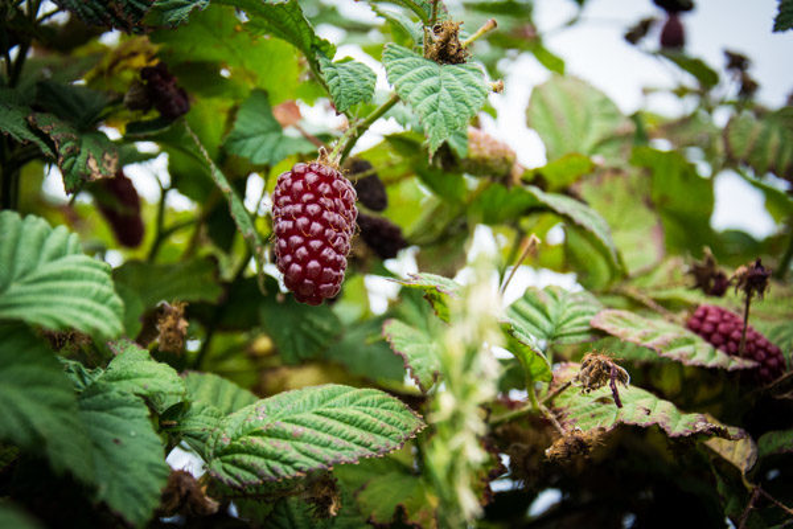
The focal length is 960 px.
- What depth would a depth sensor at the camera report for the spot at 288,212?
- 254 millimeters.
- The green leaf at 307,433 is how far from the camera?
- 236 millimeters.
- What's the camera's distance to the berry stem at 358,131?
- 287 millimeters.
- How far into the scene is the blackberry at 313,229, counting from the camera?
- 251 millimeters.
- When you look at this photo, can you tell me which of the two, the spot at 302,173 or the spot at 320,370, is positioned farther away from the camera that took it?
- The spot at 320,370.
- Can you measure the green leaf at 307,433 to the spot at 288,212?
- 58 millimeters.
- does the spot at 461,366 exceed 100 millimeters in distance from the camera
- Yes.
